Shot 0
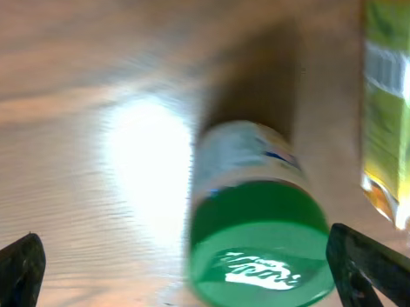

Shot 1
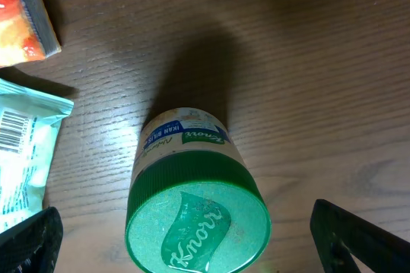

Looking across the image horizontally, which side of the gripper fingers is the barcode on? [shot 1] left
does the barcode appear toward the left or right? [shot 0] right
